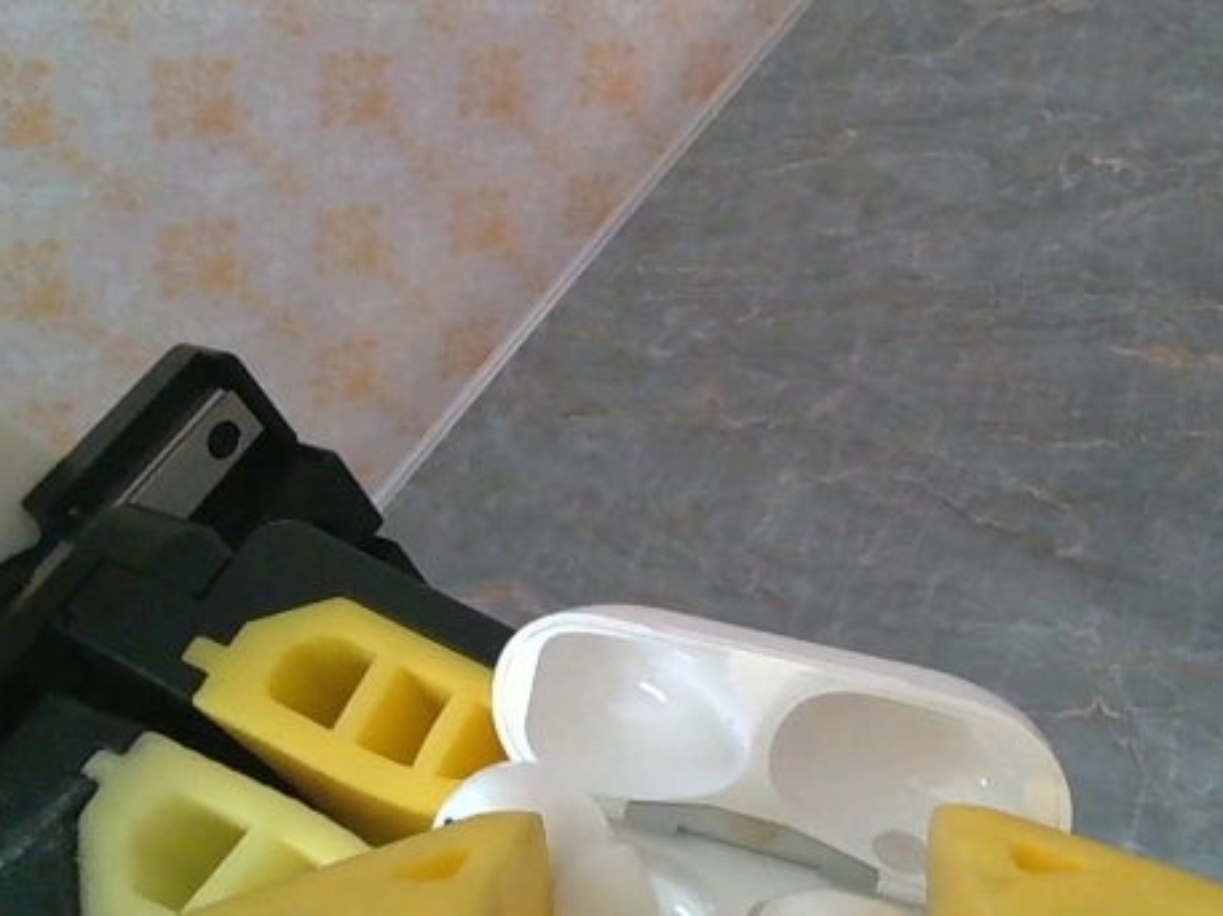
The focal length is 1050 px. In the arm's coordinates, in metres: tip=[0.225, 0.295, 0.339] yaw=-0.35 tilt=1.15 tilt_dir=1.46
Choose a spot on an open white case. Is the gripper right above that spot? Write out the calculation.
Open white case: pixel (774, 727)
Where the gripper would land: (786, 883)
Offset right in the picture ≈ 0.002 m
Offset up in the picture ≈ 0.013 m
Picture right, in the arm's axes = (cos(yaw), sin(yaw)) = (cos(-0.35), sin(-0.35)) = (0.939, -0.343)
Picture up, in the arm's axes = (-sin(yaw), cos(yaw)) = (0.343, 0.939)
Move = offset right * picture right + offset up * picture up = 0.002 * (0.939, -0.343) + 0.013 * (0.343, 0.939) = (0.006, 0.012) m
Target = tip + move = (0.225, 0.295) + (0.006, 0.012) = (0.231, 0.307) m
Length of the move = sqrt(0.006^2 + 0.012^2) = 0.013 m
Lined up (within 0.02 m)? 0.013 < 0.02, so yes
